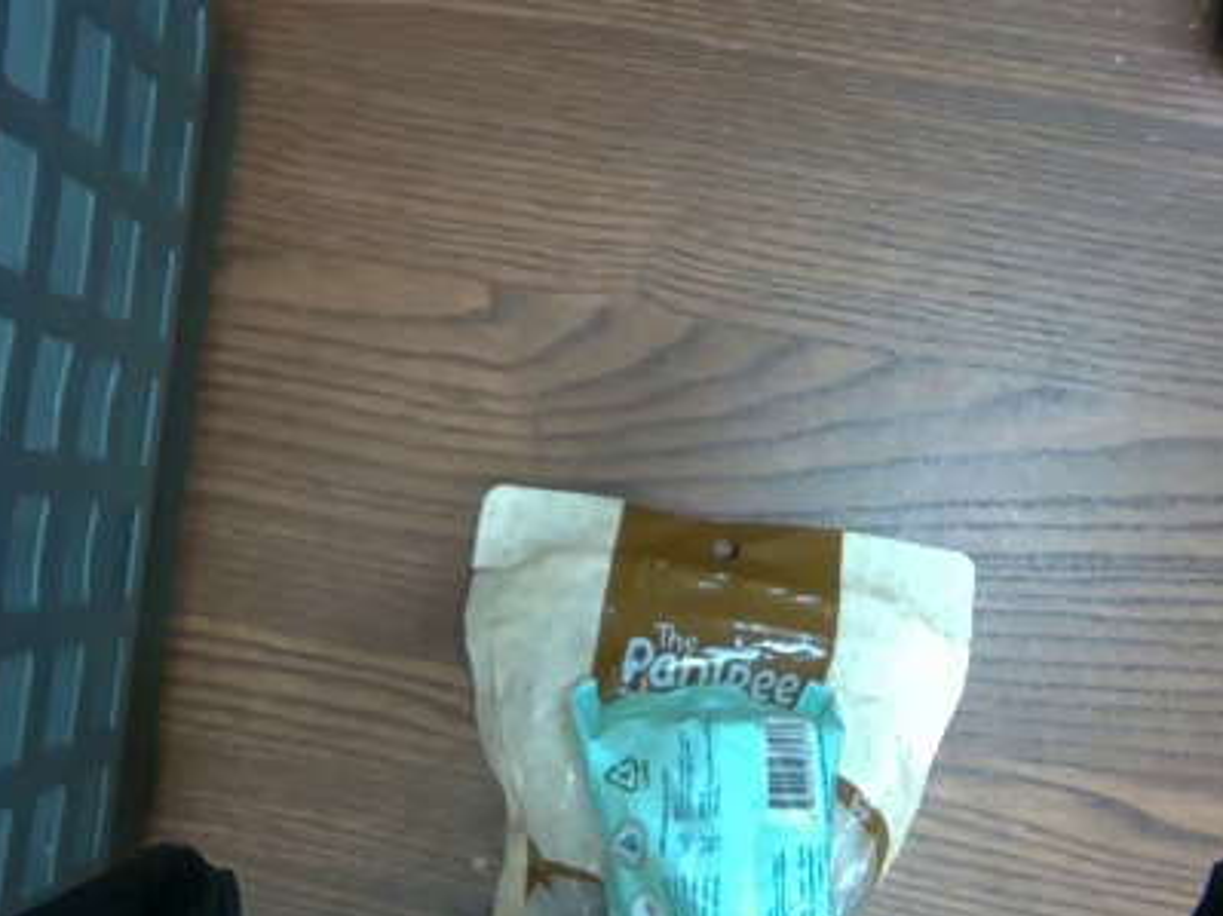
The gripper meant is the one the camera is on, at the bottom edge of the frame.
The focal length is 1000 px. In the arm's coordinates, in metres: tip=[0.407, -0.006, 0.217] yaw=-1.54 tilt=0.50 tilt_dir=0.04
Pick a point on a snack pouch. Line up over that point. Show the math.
Snack pouch: pixel (731, 626)
Where the gripper would land: (702, 702)
Offset right in the picture ≈ 0.008 m
Offset up in the picture ≈ 0.021 m
Picture right, in the arm's axes = (cos(yaw), sin(yaw)) = (cos(-1.54), sin(-1.54)) = (0.031, -1.000)
Picture up, in the arm's axes = (-sin(yaw), cos(yaw)) = (1.000, 0.031)
Move = offset right * picture right + offset up * picture up = 0.008 * (0.031, -1.000) + 0.021 * (1.000, 0.031) = (0.021, -0.007) m
New position = tip + move = (0.407, -0.006) + (0.021, -0.007) = (0.428, -0.013) m
Distance to move = sqrt(0.021^2 + (-0.007)^2) = 0.022 m
Lined up already (within 0.02 m)? 0.022 >= 0.02, so no
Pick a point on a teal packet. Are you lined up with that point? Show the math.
Teal packet: pixel (709, 761)
Where the gripper would land: (702, 702)
Offset right in the picture ≈ 0.002 m
Offset up in the picture ≈ -0.014 m
Picture right, in the arm's axes = (cos(yaw), sin(yaw)) = (cos(-1.54), sin(-1.54)) = (0.031, -1.000)
Picture up, in the arm's axes = (-sin(yaw), cos(yaw)) = (1.000, 0.031)
Move = offset right * picture right + offset up * picture up = 0.002 * (0.031, -1.000) + (-0.014) * (1.000, 0.031) = (-0.014, -0.002) m
New position = tip + move = (0.407, -0.006) + (-0.014, -0.002) = (0.393, -0.008) m
Distance to move = sqrt((-0.014)^2 + (-0.002)^2) = 0.014 m
Lined up (within 0.02 m)? 0.014 < 0.02, so yes
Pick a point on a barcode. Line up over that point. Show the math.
Barcode: pixel (792, 733)
Where the gripper would land: (702, 702)
Offset right in the picture ≈ 0.025 m
Offset up in the picture ≈ -0.009 m
Picture right, in the arm's axes = (cos(yaw), sin(yaw)) = (cos(-1.54), sin(-1.54)) = (0.031, -1.000)
Picture up, in the arm's axes = (-sin(yaw), cos(yaw)) = (1.000, 0.031)
Move = offset right * picture right + offset up * picture up = 0.025 * (0.031, -1.000) + (-0.009) * (1.000, 0.031) = (-0.008, -0.025) m
New position = tip + move = (0.407, -0.006) + (-0.008, -0.025) = (0.399, -0.031) m
Distance to move = sqrt((-0.008)^2 + (-0.025)^2) = 0.026 m
Lined up already (within 0.02 m)? 0.026 >= 0.02, so no
